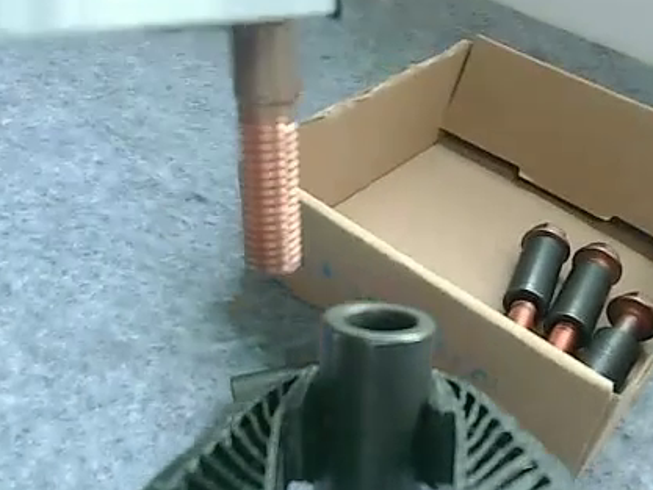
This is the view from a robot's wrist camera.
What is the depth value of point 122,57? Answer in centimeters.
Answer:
42.6
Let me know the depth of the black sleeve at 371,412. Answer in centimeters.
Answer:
11.0
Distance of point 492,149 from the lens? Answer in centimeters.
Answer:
34.2
